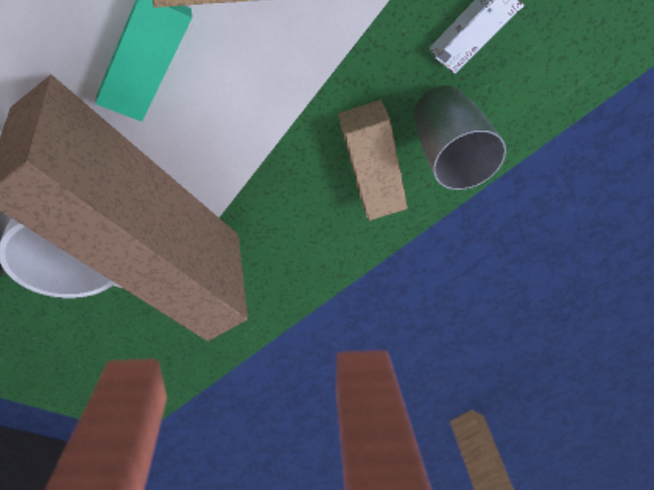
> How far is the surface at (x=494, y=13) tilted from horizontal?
1 degree
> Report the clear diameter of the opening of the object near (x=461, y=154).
46mm
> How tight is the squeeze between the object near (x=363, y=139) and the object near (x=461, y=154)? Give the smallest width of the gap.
17mm
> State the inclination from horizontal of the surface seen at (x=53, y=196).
0 degrees
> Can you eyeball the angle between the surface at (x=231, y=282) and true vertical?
0 degrees
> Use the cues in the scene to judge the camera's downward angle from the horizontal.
43 degrees
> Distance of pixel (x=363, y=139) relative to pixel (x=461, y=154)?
75mm
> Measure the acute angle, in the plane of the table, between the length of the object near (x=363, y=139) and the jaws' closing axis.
76 degrees
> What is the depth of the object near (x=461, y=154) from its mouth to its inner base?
54mm
